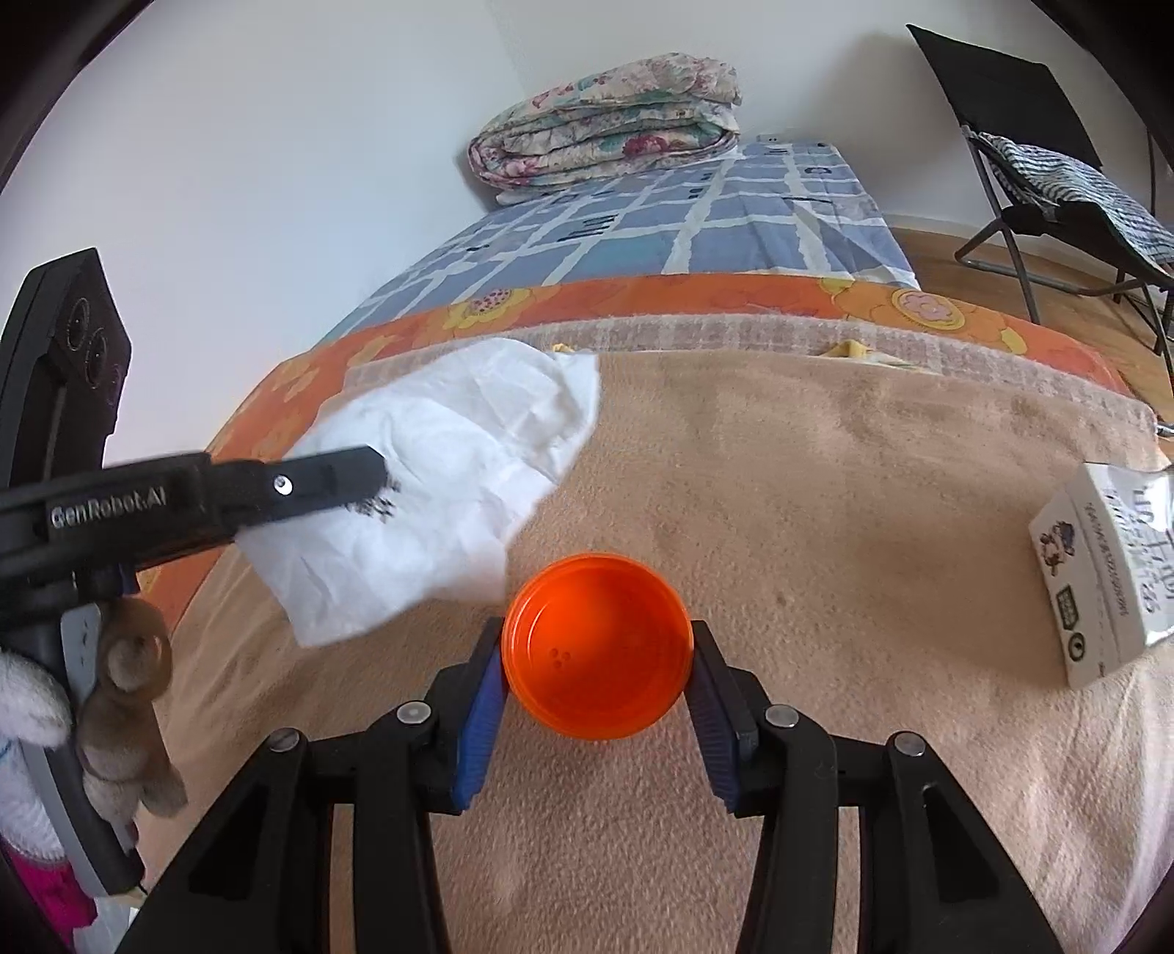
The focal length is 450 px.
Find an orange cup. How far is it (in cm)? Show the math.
Pixel: (596, 637)
Edge pixels: (501, 646), (692, 646)
Apparent size = 692 − 501 = 191 px
Actual size ≈ 4.6 cm
Distance = focal length × actual size ÷ apparent size = 450 × 4.6 ÷ 191 = 10.8 cm
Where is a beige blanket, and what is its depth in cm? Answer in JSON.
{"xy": [841, 514], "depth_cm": 14.8}
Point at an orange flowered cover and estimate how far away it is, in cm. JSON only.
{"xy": [275, 415], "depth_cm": 48.0}
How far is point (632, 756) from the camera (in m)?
0.12
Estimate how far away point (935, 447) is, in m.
0.15
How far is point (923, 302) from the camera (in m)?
0.25
